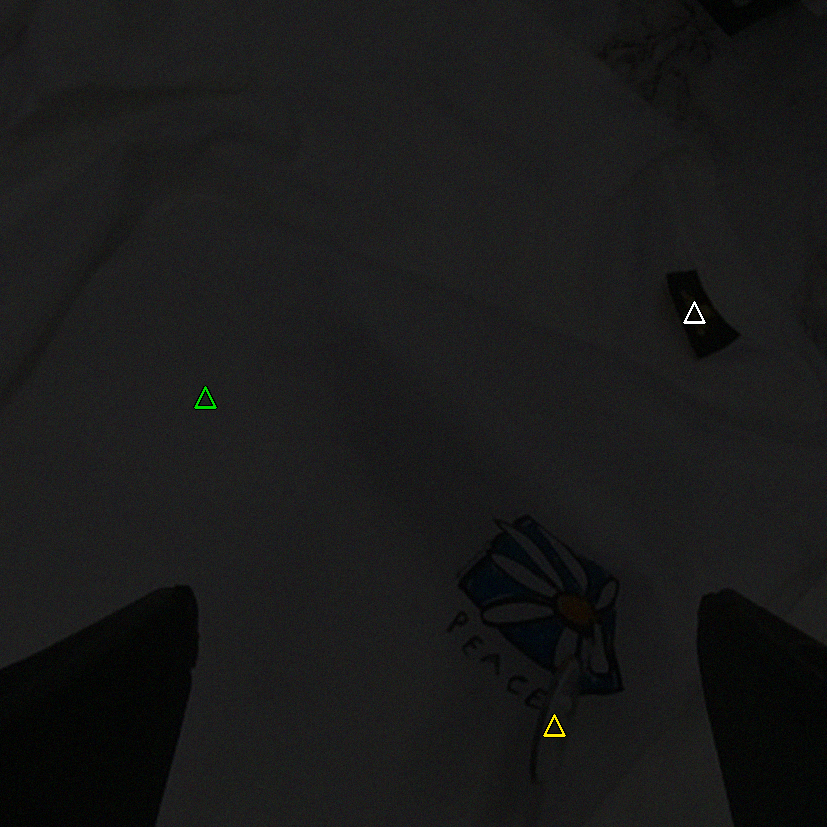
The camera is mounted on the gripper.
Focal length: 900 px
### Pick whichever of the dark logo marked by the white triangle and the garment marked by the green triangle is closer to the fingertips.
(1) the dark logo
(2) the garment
2

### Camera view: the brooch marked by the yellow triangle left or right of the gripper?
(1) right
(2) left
1

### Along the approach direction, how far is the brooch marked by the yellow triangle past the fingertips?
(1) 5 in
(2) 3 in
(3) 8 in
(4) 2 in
4

